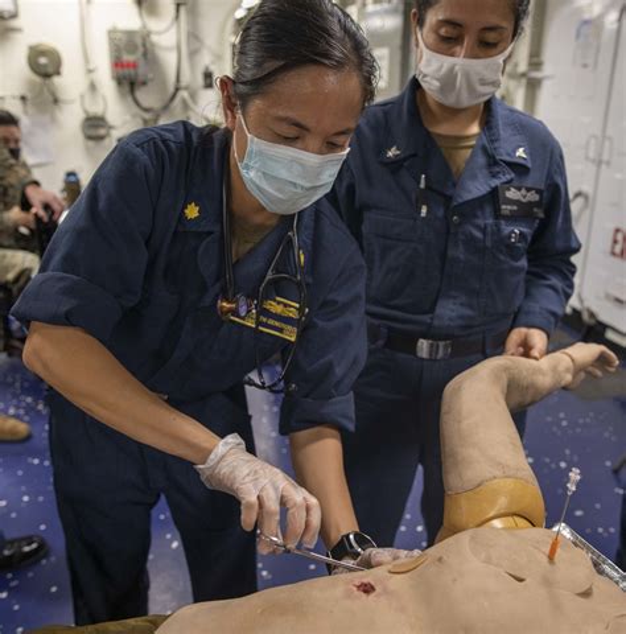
**Does a 3 cm opening suffice to grasp the wristwatch near x=351, y=546 across its width? (Y/N)**
N

**camera to the syringe near x=571, y=492 distance pls**
About 138 cm from the camera.

**open gripper how much for the white latex glove near x=262, y=494?**
I'd put it at 10 cm.

